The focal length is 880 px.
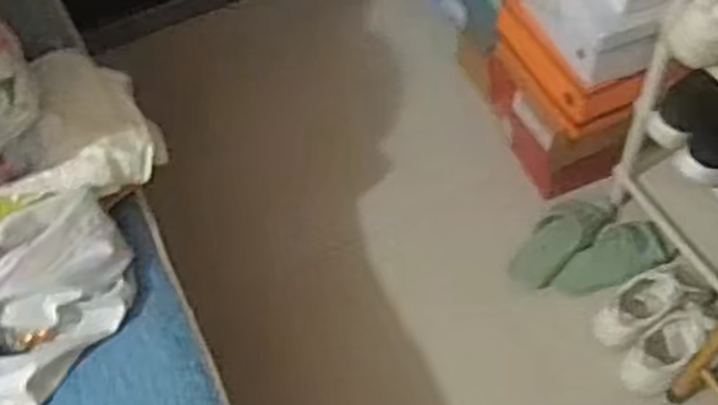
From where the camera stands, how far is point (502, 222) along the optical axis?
68.50 inches

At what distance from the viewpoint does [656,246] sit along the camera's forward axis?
1617 mm

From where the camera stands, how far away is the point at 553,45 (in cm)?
149.1

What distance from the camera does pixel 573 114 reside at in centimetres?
149.3

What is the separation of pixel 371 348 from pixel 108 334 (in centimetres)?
62.4

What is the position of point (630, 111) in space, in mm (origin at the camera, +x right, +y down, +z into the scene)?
(465, -152, 1502)

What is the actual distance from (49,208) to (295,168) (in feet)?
1.99

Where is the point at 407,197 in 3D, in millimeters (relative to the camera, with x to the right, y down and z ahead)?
(100, -7, 1765)

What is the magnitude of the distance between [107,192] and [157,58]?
0.46 m

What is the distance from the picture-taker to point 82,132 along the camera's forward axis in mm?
1323

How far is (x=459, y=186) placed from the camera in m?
1.77

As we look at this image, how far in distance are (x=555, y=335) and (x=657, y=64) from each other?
0.56 metres

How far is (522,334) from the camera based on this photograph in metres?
1.69

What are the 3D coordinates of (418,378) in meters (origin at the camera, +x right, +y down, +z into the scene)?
(0.118, 0.343, 1.682)

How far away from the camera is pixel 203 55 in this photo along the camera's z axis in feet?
5.49

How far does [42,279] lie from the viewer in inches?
47.13

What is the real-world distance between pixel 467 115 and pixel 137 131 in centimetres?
77.5
